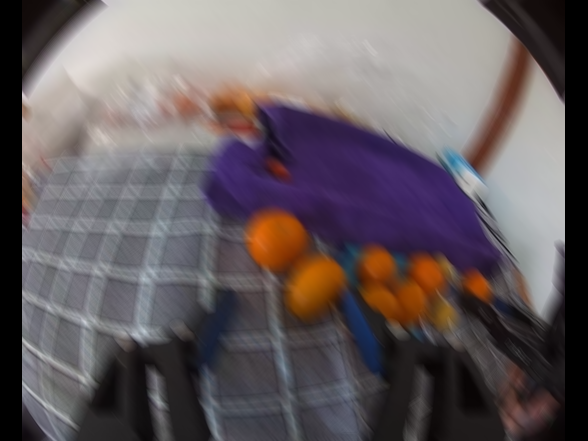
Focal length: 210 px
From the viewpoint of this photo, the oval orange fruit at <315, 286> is 11 centimeters away.
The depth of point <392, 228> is 16 centimeters.
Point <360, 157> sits 28 centimeters from the camera.
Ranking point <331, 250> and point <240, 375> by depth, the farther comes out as point <331, 250>.
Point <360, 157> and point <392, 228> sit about 17 centimeters from each other.
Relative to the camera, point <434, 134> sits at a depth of 34 centimeters.
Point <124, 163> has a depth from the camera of 15 centimeters.
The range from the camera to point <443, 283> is 14 centimeters.
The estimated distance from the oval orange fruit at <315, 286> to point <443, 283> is 12 centimeters.
